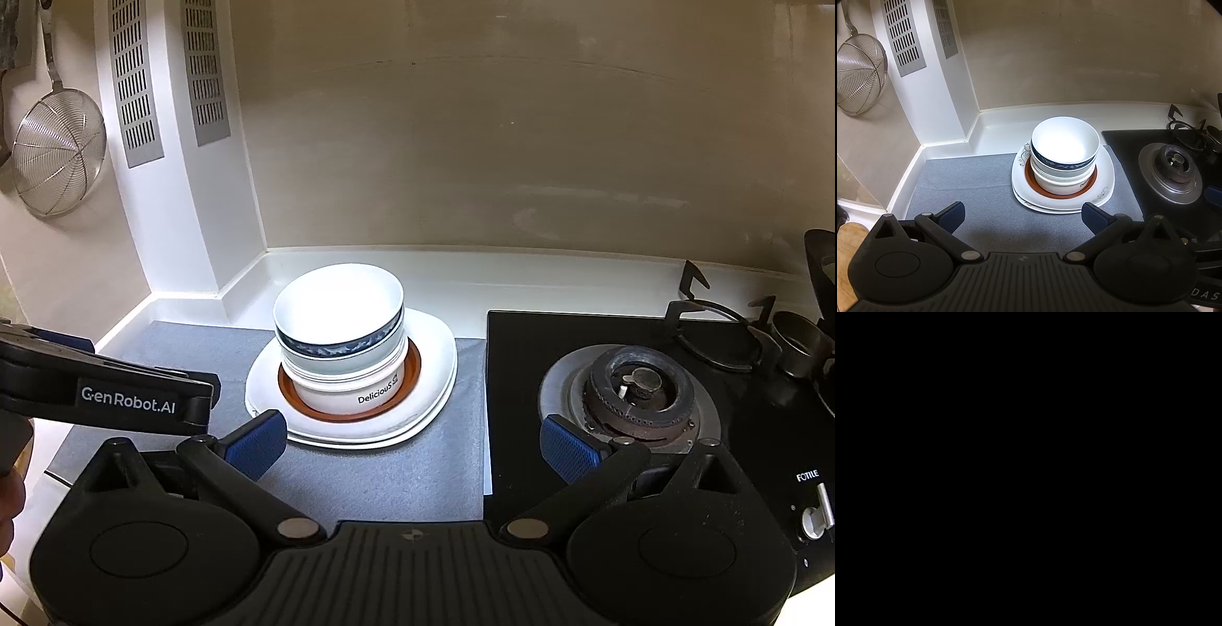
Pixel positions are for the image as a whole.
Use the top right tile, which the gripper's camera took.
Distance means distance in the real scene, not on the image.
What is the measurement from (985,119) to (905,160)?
28.8 centimetres

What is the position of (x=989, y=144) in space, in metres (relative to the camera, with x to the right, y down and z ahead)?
(-0.109, -0.041, 0.512)

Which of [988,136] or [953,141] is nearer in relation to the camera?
[953,141]

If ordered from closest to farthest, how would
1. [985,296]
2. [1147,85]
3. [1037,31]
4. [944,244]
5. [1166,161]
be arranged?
1. [985,296]
2. [944,244]
3. [1166,161]
4. [1037,31]
5. [1147,85]

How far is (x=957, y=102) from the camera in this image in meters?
0.407

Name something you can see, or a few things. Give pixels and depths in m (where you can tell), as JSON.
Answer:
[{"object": "brown-rimmed dish", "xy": [1029, 178], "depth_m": 0.377}, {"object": "grey mat", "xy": [986, 192], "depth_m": 0.379}, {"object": "wire strainer", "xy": [859, 74]}, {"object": "dark blue patterned band", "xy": [1065, 165]}, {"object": "white desk", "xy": [1003, 124], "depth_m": 0.583}]

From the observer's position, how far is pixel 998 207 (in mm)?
347

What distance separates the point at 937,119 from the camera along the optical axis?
0.412 meters

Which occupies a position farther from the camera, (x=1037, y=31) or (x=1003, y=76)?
(x=1003, y=76)

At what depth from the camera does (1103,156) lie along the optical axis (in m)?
0.396

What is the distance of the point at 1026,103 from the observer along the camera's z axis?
1.828ft

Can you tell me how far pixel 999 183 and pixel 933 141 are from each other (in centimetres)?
23.9

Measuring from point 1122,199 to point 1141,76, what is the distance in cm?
41.8

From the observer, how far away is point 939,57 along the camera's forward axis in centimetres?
31.1

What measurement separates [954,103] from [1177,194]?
56.2cm

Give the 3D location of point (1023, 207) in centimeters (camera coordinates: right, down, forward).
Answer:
(-0.8, 9.4, 34.0)

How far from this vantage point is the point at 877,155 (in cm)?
29.1

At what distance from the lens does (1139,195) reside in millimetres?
321
